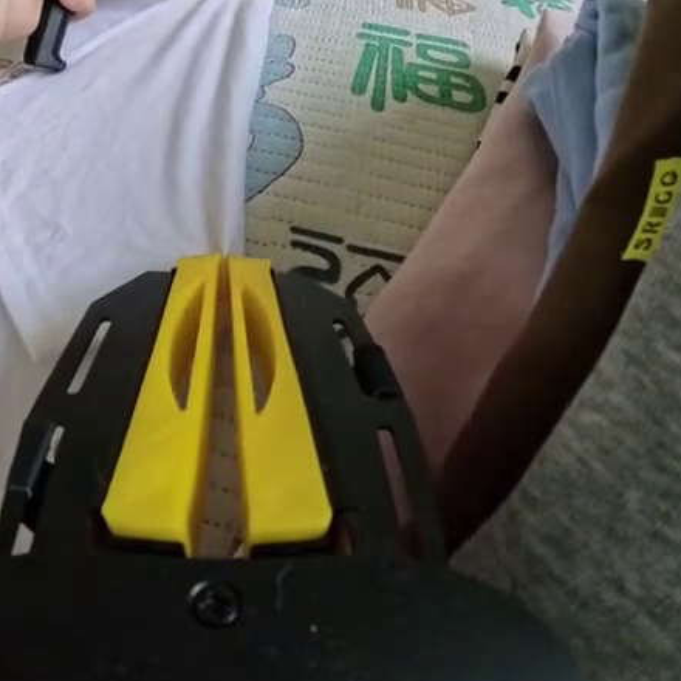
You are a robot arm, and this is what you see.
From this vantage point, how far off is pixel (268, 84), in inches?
10.0 inches

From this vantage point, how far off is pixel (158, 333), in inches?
3.4 inches

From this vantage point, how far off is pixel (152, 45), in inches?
9.0 inches

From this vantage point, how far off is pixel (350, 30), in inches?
11.5 inches

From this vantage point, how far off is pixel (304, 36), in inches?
11.1 inches

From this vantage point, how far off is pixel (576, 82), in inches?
6.1 inches

